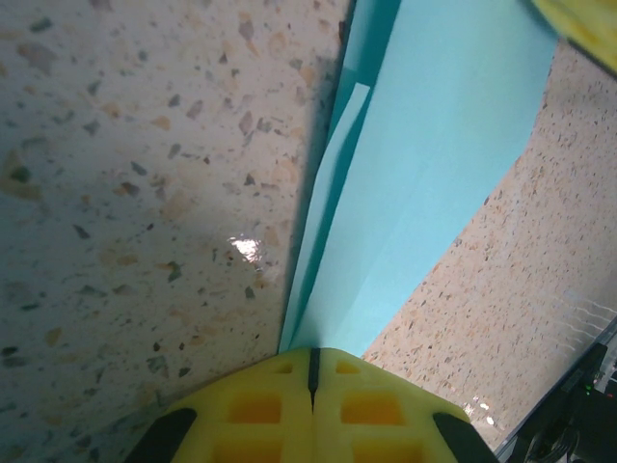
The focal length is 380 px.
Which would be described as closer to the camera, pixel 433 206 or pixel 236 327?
pixel 236 327

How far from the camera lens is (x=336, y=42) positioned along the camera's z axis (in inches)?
2.73

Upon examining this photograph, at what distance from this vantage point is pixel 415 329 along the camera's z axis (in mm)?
125

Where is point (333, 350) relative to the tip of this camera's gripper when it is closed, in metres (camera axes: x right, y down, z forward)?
(0.004, -0.006, -0.006)

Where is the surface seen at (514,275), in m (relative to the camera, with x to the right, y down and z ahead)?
(0.095, 0.020, 0.172)

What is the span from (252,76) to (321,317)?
0.185ft

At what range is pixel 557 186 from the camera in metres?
0.171

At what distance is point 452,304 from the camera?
13.8 centimetres

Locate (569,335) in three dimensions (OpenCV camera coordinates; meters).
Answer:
(0.209, 0.083, 0.297)

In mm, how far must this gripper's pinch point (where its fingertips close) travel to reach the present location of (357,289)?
23

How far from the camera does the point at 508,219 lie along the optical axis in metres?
0.146

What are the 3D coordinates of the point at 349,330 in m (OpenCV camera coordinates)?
(0.011, 0.027, 0.101)

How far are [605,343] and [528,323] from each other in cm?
34.0

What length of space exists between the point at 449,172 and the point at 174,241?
0.080m

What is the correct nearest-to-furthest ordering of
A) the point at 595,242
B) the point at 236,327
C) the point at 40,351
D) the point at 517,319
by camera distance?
the point at 40,351, the point at 236,327, the point at 517,319, the point at 595,242

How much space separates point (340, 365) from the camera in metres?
0.081

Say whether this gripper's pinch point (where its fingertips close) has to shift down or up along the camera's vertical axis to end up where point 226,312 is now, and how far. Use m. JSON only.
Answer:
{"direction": "up", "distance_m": 0.018}

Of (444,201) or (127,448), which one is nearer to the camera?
(127,448)

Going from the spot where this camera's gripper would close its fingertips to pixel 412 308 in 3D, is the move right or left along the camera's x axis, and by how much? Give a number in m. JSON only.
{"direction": "right", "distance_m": 0.032}

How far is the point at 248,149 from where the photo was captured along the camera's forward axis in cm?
6.5

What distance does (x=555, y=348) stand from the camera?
0.281 meters

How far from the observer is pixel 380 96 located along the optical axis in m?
0.080

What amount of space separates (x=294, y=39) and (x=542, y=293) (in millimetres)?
211

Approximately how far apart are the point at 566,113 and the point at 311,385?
0.151 m

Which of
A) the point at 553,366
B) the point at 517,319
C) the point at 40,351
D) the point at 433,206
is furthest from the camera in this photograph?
the point at 553,366

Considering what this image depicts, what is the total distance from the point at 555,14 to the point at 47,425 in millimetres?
131
